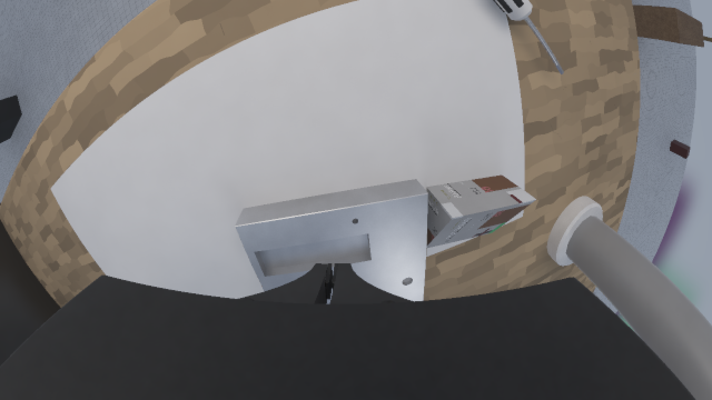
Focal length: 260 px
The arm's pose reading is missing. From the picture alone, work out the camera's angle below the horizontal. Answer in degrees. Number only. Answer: 62
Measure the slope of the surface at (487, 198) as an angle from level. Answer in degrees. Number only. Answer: 90
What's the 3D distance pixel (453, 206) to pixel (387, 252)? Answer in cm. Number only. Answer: 6
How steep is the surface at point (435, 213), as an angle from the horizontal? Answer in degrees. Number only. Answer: 90
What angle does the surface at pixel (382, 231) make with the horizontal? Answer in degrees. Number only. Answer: 0
